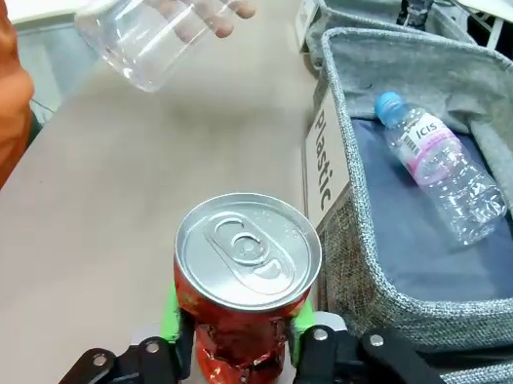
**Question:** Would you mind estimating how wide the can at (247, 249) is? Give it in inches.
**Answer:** about 1.7 inches

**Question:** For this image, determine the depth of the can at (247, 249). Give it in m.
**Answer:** about 0.118 metres

